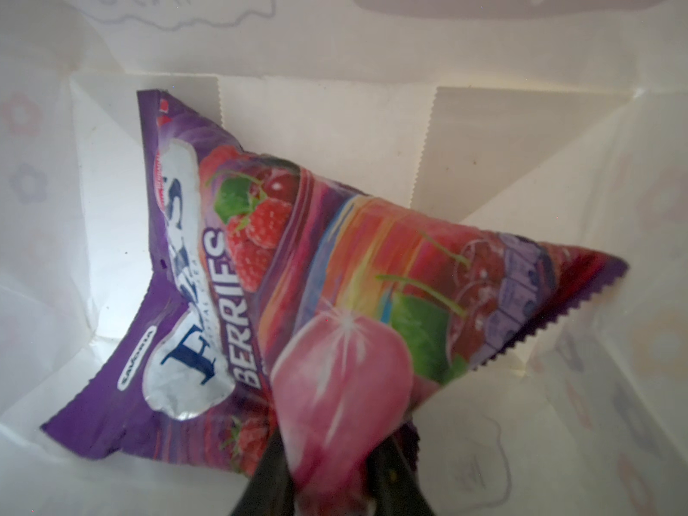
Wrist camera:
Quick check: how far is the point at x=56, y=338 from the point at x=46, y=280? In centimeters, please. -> Approx. 2.6 cm
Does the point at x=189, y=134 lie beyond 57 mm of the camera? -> Yep
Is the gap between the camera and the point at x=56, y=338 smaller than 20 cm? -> Yep
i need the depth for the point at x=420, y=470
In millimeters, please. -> Approx. 117 mm
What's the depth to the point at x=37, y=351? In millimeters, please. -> Approx. 122 mm
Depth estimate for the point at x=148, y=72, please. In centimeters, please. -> Approx. 10.3 cm
